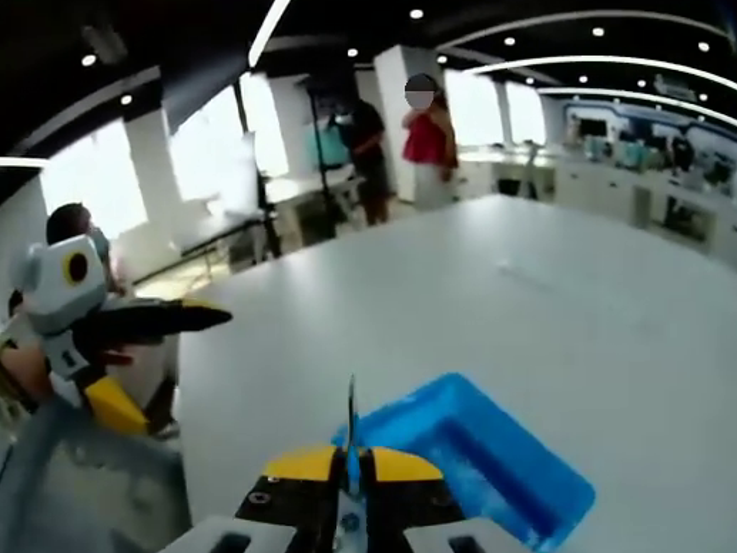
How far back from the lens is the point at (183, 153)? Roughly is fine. 3.18 m
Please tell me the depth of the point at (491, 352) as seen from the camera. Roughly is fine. 0.34 m
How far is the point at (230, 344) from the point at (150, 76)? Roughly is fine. 3.99 m
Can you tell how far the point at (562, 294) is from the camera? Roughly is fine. 0.42 m
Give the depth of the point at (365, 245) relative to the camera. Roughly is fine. 0.75 m
